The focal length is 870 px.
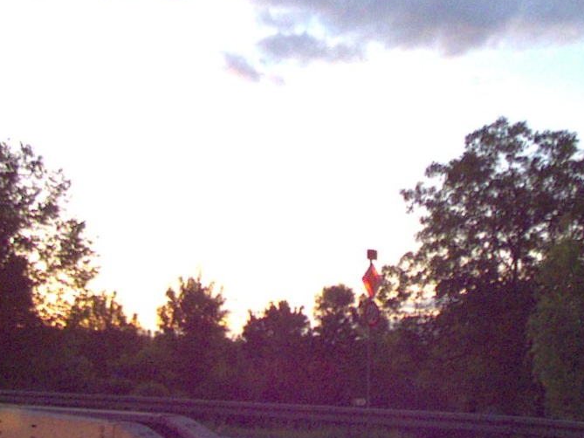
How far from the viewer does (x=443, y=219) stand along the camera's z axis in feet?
116

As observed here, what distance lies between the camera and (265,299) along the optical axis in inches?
3095

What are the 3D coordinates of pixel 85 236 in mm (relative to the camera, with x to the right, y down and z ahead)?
(-9191, 768, 38753)

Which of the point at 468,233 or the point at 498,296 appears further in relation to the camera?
the point at 468,233

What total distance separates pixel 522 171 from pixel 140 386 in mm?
33750

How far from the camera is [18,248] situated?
122 feet

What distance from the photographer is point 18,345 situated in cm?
3635

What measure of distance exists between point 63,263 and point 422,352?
15380 mm

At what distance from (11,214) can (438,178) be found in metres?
17.2

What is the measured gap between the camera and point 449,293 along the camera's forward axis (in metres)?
31.8

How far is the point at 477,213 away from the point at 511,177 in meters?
2.38

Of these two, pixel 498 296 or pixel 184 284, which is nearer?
pixel 498 296

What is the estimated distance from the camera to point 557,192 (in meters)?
34.2

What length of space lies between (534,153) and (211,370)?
18.2 metres

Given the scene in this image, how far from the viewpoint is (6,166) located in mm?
36044

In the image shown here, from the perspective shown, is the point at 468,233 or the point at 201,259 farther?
the point at 201,259

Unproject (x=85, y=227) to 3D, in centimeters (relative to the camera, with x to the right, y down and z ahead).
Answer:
(-916, 41, 3869)

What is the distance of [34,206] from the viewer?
34.2 m

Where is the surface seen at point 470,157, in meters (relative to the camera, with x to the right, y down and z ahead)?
(6.72, -2.17, 33.66)

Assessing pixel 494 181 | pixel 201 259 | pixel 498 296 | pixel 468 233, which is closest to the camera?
pixel 498 296

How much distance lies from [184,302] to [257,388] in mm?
5543

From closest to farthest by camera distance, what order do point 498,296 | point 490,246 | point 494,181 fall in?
point 498,296 → point 494,181 → point 490,246

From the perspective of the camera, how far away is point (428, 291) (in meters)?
35.3
